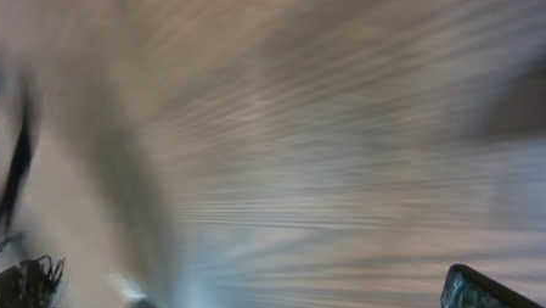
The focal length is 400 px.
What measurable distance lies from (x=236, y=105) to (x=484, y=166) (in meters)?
0.093

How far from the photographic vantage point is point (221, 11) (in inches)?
5.30

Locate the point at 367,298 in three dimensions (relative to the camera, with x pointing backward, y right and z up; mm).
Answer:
(-202, 47, -72)

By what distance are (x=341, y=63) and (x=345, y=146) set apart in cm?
3.3

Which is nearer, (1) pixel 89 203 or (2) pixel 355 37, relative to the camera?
(2) pixel 355 37

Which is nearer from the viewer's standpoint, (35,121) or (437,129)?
(437,129)

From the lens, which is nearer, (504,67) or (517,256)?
(504,67)

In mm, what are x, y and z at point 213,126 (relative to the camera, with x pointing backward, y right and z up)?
(-186, -28, 13)

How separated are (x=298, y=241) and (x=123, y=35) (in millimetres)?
135

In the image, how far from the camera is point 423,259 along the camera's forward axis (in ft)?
0.507

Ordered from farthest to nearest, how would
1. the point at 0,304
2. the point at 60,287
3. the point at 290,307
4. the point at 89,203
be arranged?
the point at 60,287, the point at 89,203, the point at 290,307, the point at 0,304

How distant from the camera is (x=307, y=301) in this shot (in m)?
0.251

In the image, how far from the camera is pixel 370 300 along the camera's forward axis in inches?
7.91

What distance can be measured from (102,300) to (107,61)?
0.746m

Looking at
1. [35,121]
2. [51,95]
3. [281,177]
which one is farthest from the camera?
[35,121]

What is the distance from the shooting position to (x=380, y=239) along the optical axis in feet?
0.536

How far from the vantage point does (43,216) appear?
0.787m

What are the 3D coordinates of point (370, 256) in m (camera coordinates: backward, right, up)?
(-0.175, 0.042, -0.044)

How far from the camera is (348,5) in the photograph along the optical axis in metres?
0.105

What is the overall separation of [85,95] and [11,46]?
9.5 cm

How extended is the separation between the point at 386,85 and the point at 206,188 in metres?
0.148

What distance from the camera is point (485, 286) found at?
0.084 meters

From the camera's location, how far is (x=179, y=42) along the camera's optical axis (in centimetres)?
16.0
